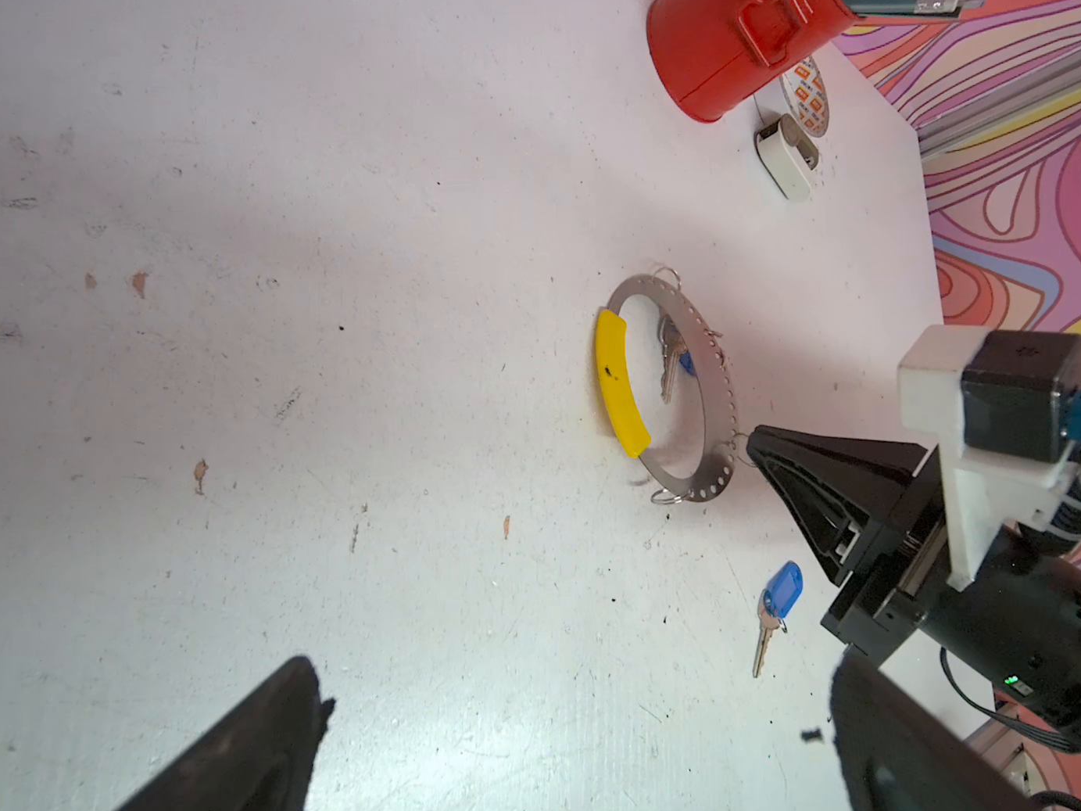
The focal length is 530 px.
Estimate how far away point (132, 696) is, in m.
0.161
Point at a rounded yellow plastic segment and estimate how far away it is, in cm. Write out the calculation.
Pixel: (610, 342)
Edge pixels: (604, 310), (635, 457)
Span in the image = sqrt((635 - 604)^2 + (457 - 310)^2) = 150 px
Real span ≈ 8.0 cm
Depth = focal length * real span / span in the image = 530 * 8.0 / 150 = 28.3 cm
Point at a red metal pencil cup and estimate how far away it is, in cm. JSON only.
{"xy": [751, 10], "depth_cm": 32.3}
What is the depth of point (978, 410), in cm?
17.3
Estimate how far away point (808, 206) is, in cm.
49.4
